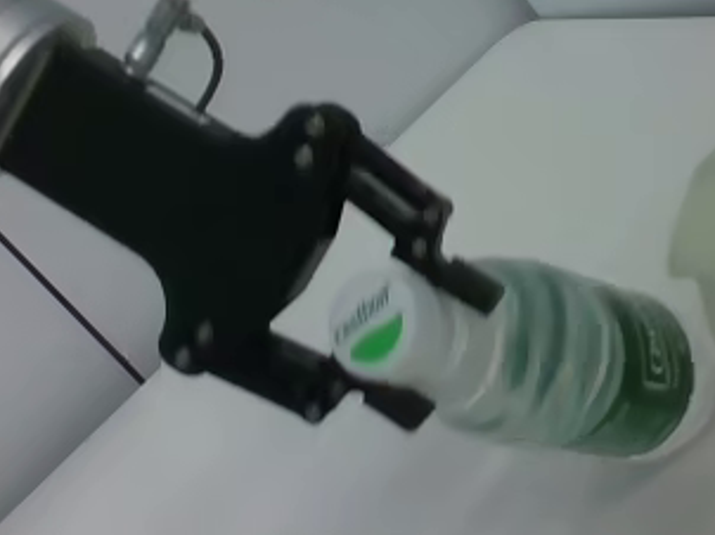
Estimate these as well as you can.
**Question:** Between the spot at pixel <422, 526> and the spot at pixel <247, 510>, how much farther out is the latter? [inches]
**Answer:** Roughly 4.2 inches.

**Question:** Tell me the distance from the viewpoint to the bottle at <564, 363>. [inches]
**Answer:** Roughly 17.9 inches.

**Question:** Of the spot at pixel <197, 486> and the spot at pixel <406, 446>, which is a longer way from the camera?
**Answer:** The spot at pixel <197, 486>.

